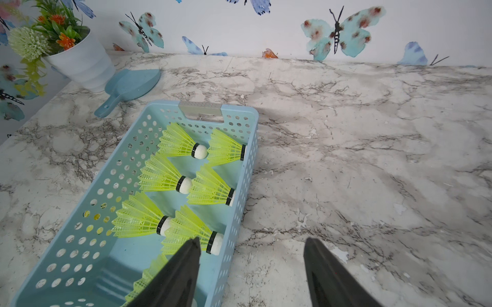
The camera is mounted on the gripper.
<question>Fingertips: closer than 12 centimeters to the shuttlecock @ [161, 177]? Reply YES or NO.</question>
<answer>NO</answer>
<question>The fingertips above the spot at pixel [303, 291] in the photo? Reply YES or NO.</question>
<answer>YES</answer>
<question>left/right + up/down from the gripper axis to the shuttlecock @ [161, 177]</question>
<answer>13.8 centimeters left, then 6.7 centimeters down</answer>
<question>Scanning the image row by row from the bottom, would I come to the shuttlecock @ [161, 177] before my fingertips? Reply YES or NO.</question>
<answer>NO</answer>
